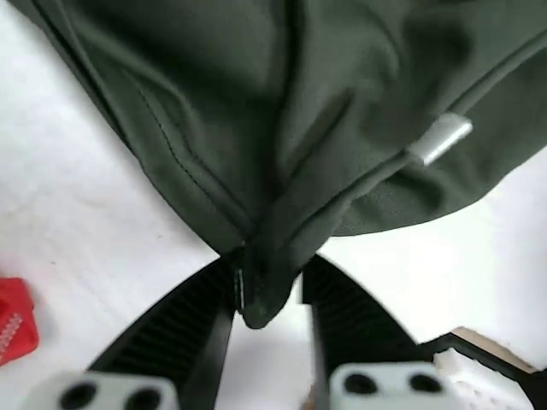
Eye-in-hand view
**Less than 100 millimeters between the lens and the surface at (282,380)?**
No

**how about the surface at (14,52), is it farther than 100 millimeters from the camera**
Yes

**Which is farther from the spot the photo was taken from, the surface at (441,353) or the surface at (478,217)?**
surface at (441,353)

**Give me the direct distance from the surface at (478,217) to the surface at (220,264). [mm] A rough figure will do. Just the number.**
107

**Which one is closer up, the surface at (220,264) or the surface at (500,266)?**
surface at (220,264)

